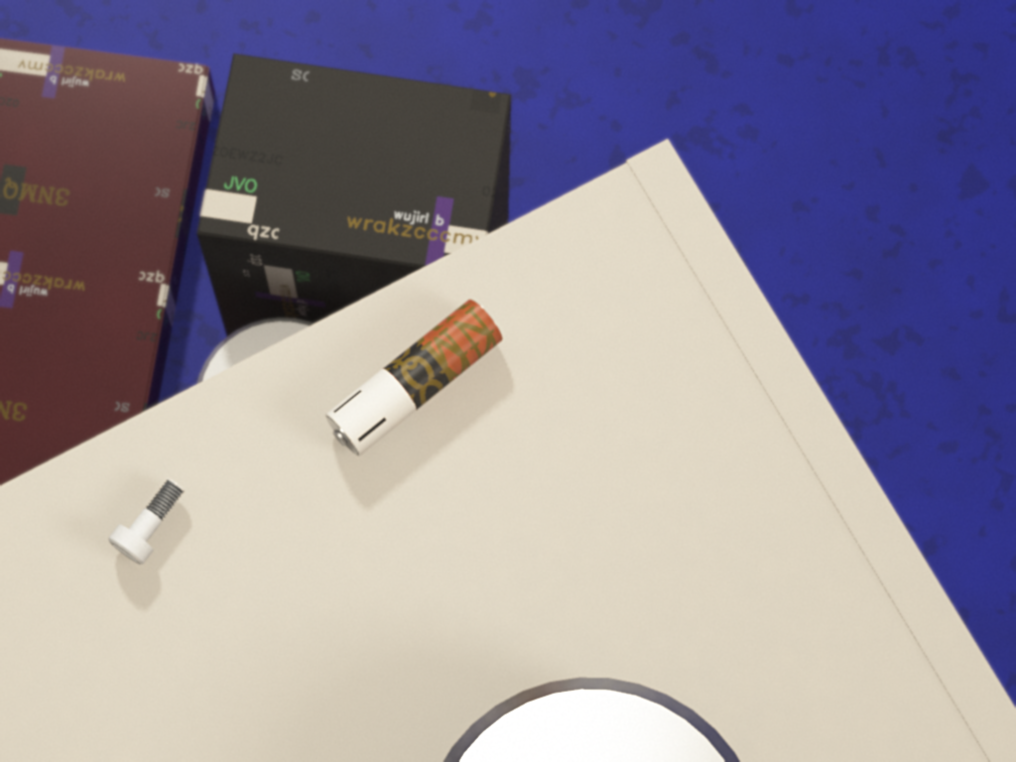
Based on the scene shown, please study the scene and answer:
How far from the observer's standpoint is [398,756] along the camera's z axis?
0.702 meters

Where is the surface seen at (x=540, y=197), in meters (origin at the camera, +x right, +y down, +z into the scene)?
(0.013, -0.073, 1.084)

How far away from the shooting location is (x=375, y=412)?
715 mm

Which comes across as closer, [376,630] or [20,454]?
[376,630]

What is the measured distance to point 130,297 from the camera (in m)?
1.042

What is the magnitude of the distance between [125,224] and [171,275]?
27mm

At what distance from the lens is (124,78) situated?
106.9 cm

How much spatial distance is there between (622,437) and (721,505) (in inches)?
1.26

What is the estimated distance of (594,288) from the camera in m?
0.740

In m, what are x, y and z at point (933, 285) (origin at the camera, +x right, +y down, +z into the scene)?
(0.167, -0.038, 1.074)

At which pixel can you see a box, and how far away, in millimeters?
(343, 185), 894 millimeters

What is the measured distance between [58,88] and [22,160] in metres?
0.032

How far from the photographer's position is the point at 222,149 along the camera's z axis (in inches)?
35.31

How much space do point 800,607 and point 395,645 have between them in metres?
0.106

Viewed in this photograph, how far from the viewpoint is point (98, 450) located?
2.381 feet

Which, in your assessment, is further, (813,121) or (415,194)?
(813,121)

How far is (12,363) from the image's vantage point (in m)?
1.034

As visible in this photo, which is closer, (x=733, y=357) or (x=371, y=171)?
(x=733, y=357)

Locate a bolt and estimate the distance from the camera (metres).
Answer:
(146, 524), 0.711 metres
